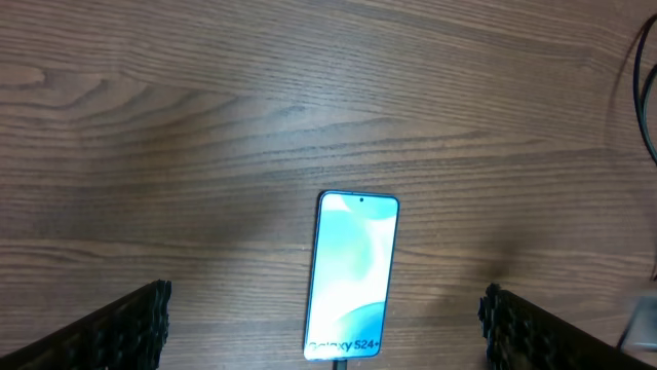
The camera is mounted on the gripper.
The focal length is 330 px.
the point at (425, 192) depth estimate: 321 millimetres
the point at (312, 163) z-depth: 290 millimetres
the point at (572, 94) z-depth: 350 millimetres
